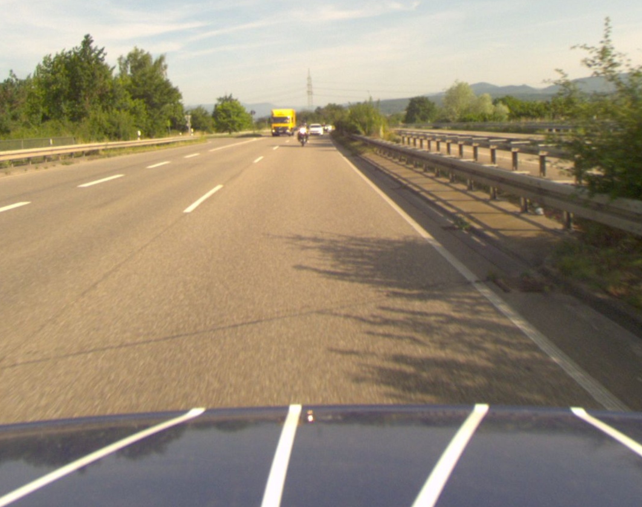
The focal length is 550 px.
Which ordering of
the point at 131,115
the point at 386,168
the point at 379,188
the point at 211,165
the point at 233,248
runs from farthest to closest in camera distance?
the point at 131,115 → the point at 211,165 → the point at 386,168 → the point at 379,188 → the point at 233,248

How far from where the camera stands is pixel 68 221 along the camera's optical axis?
9688mm

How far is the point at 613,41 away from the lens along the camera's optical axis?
17.6ft

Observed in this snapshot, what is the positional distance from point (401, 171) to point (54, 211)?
9.31 metres

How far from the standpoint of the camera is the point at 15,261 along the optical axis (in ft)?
23.0

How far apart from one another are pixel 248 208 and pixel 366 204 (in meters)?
2.30

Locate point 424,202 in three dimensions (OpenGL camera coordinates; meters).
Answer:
(1.91, 1.01, -10.63)

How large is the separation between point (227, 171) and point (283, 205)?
782 cm

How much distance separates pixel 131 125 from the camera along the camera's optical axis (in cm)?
4061

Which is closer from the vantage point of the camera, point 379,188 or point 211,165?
point 379,188

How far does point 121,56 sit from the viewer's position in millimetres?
57536

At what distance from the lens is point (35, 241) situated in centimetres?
811

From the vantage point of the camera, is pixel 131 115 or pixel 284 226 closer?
pixel 284 226

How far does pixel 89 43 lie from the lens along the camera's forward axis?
40533 millimetres

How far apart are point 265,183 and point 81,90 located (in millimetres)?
34145

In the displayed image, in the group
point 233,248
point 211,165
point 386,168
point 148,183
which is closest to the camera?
point 233,248

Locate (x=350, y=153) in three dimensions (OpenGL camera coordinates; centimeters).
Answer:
(129, 472, -2567)

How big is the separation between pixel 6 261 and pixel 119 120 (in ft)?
114

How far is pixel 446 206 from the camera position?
9.80 meters

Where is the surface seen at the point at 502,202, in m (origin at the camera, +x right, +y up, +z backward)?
(3.13, 0.93, -9.82)

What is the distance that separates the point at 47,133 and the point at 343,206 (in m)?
24.2

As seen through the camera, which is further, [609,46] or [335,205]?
[335,205]

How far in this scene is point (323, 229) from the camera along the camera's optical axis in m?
8.60
